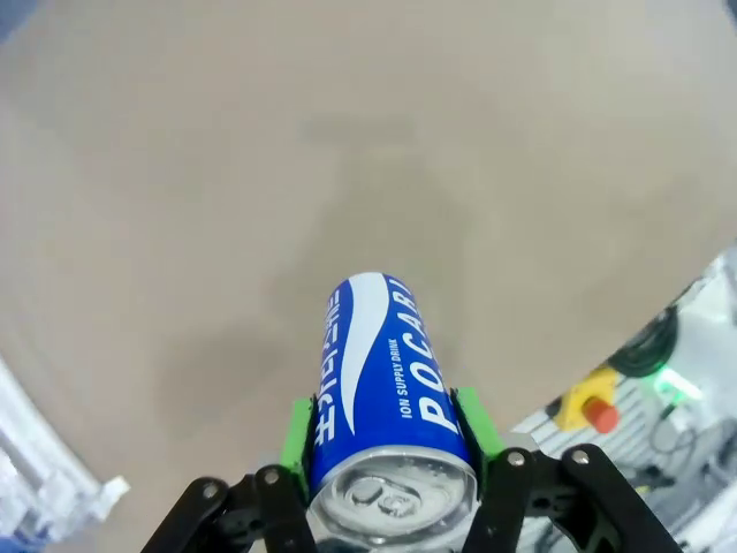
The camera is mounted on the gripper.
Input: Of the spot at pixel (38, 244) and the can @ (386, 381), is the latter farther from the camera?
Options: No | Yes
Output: No
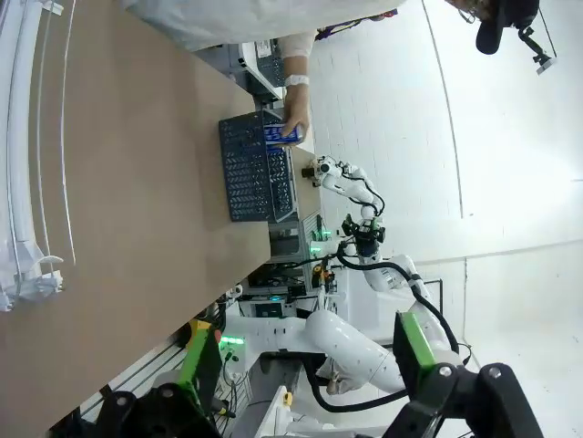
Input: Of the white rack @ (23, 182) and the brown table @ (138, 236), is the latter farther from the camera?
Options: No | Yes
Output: Yes
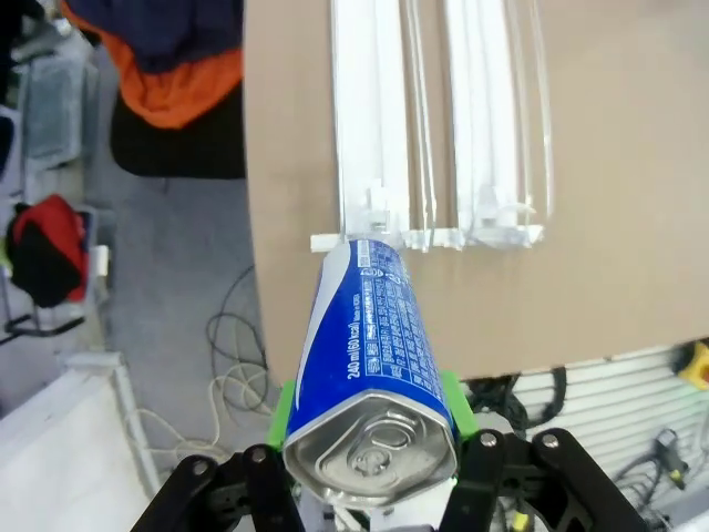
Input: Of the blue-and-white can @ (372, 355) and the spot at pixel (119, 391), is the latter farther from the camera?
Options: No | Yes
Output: Yes
